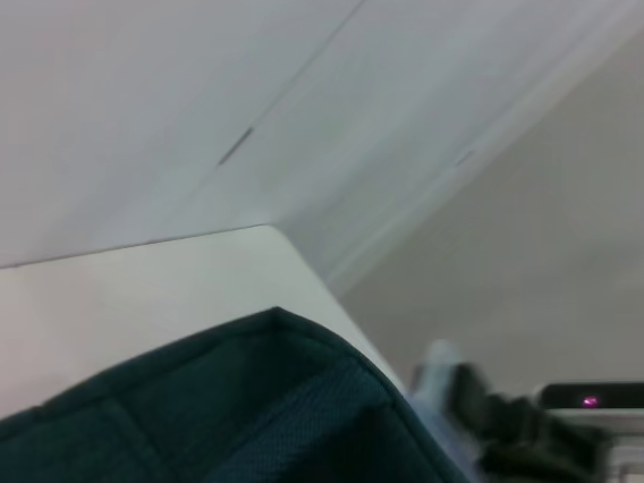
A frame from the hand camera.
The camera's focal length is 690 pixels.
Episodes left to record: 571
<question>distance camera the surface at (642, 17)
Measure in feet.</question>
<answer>The camera is 4.4 feet from the surface at (642, 17).</answer>
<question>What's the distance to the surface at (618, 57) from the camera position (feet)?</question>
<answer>Roughly 4.8 feet.</answer>
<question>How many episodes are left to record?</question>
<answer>There are 571 episodes left to record.</answer>
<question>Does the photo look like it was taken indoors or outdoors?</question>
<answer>It looks like it was taken indoors, with plain pale surfaces in the background.</answer>
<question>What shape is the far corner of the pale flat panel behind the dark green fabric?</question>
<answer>The corner of the panel is rounded.</answer>
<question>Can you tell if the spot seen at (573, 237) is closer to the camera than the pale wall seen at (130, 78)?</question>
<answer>No</answer>
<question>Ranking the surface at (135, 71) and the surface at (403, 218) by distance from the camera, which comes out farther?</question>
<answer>The surface at (403, 218) is more distant.</answer>
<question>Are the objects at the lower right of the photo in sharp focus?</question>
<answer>No, the objects at the lower right are blurry.</answer>
